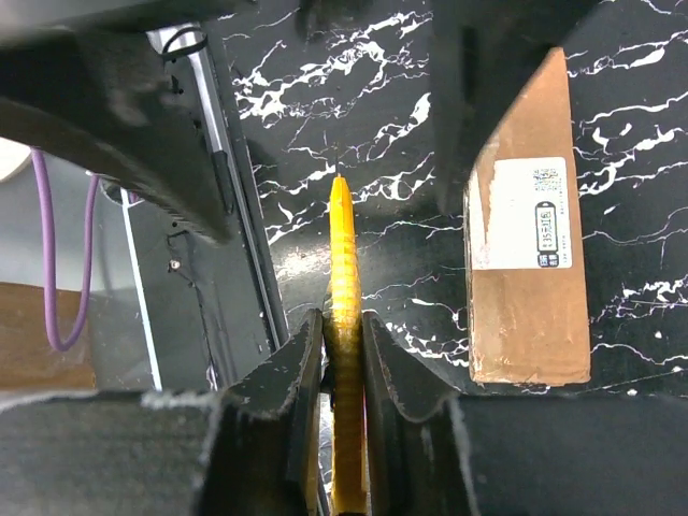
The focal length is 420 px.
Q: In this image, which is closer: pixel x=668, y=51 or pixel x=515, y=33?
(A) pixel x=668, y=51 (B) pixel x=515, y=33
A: (B) pixel x=515, y=33
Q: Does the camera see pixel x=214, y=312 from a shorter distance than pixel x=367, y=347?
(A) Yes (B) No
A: (B) No
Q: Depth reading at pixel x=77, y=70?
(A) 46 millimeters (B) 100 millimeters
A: (B) 100 millimeters
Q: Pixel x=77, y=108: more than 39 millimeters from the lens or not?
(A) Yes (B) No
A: (A) Yes
